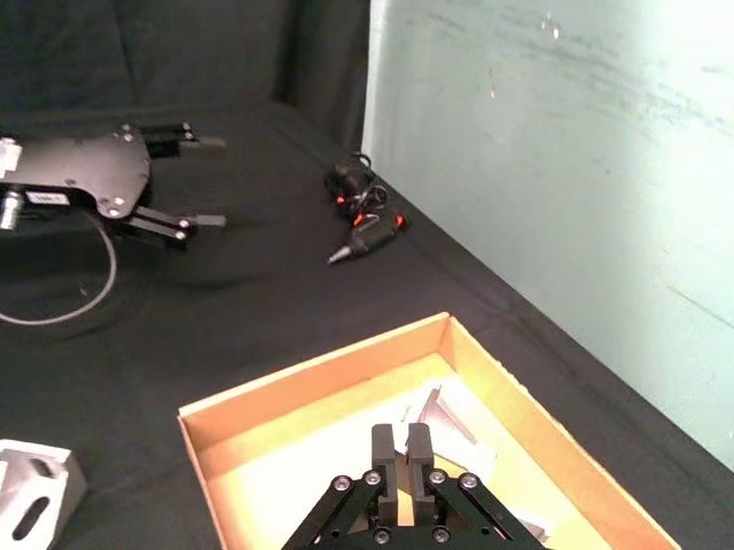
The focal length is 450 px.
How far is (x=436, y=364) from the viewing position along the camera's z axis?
357 millimetres

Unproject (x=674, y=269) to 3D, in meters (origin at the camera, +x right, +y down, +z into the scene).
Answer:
(0.392, -0.008, 0.569)

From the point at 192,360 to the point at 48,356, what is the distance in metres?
0.10

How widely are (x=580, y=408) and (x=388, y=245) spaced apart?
0.24 meters

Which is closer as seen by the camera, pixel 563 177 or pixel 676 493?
pixel 676 493

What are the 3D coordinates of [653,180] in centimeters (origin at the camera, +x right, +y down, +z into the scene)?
(36.3, -12.1, 56.6)

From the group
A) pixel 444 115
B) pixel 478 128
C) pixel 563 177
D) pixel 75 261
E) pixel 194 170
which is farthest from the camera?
pixel 444 115

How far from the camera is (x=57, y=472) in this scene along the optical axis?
0.766 ft

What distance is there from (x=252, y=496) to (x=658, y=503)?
0.26 meters

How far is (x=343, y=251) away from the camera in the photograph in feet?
1.44

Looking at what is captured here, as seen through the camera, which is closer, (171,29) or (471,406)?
(471,406)

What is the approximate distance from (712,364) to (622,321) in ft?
0.39

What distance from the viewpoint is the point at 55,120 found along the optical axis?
61.2cm

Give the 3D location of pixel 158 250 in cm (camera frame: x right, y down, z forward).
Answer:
(-19.4, -2.4, 42.1)

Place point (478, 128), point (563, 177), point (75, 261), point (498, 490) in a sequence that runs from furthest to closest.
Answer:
1. point (478, 128)
2. point (563, 177)
3. point (75, 261)
4. point (498, 490)

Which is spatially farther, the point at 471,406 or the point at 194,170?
the point at 194,170

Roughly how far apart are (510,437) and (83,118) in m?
0.67

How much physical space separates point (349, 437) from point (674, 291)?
50.0 cm

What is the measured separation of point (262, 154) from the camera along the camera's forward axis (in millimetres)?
611

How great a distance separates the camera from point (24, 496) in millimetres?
237

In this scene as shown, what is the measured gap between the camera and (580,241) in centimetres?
67.4

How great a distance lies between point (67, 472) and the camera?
0.745ft

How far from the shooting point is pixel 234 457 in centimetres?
27.6
